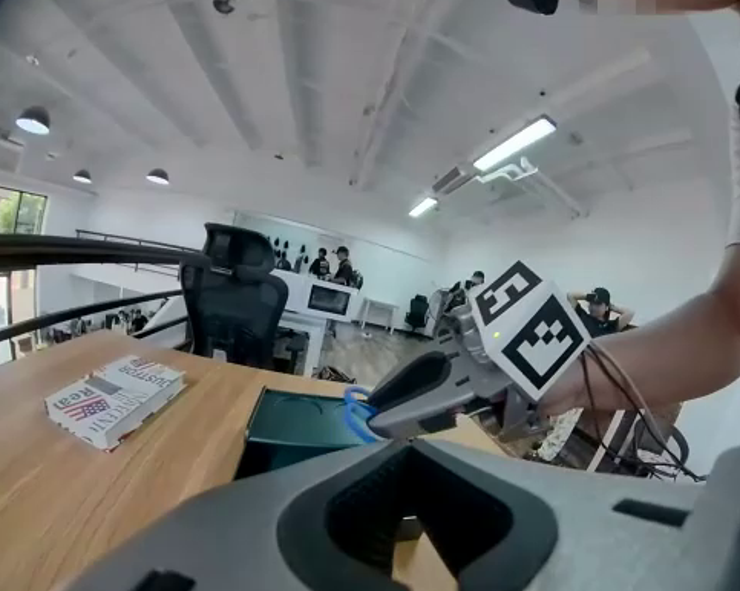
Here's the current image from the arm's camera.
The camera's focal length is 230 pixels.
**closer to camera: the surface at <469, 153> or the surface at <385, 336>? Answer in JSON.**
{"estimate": "surface at <469, 153>"}

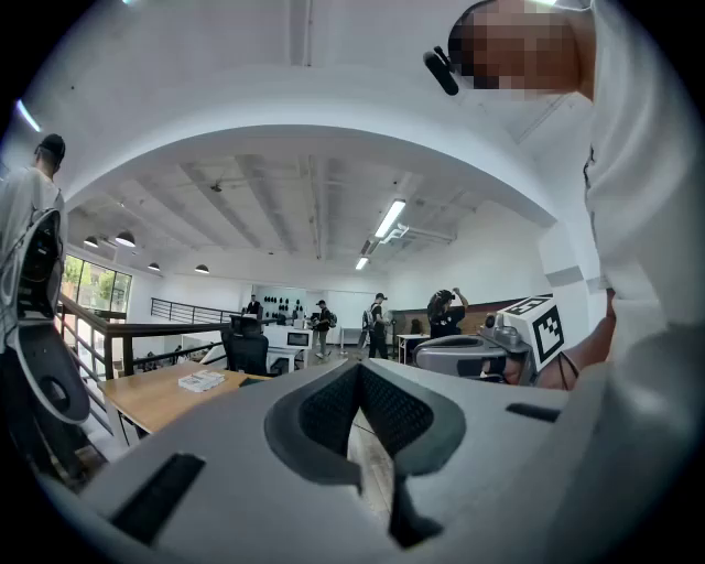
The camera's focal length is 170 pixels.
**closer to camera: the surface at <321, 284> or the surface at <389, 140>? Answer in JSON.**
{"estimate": "surface at <389, 140>"}

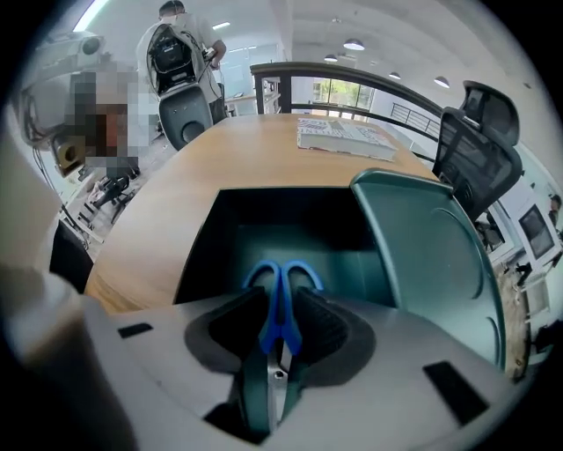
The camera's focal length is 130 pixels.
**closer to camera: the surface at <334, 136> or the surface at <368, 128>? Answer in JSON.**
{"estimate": "surface at <334, 136>"}

